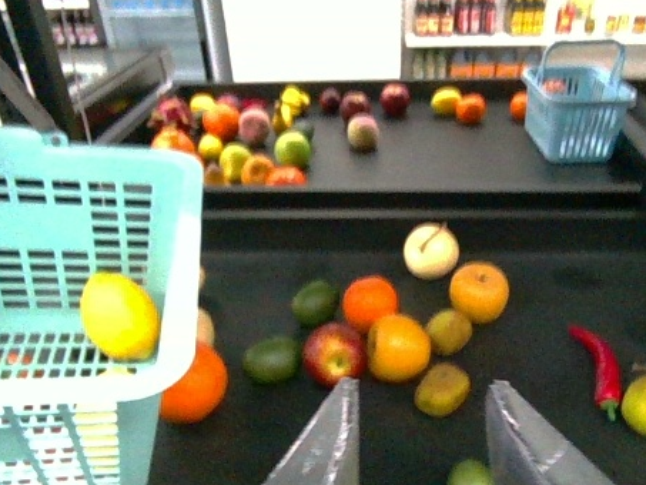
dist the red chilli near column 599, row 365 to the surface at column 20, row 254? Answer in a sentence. The direct distance between the red chilli near column 599, row 365 and the surface at column 20, row 254 works out to 69.4cm.
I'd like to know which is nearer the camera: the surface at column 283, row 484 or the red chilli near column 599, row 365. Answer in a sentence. Checking the surface at column 283, row 484 against the red chilli near column 599, row 365, the one with less depth is the surface at column 283, row 484.
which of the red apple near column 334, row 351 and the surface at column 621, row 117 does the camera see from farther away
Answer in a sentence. In this photo, of the red apple near column 334, row 351 and the surface at column 621, row 117, the more distant one is the surface at column 621, row 117.
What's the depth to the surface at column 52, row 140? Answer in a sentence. From the lens, the surface at column 52, row 140 is about 55.3cm away.
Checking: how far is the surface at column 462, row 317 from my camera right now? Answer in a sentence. The estimated depth of the surface at column 462, row 317 from the camera is 77.6cm.
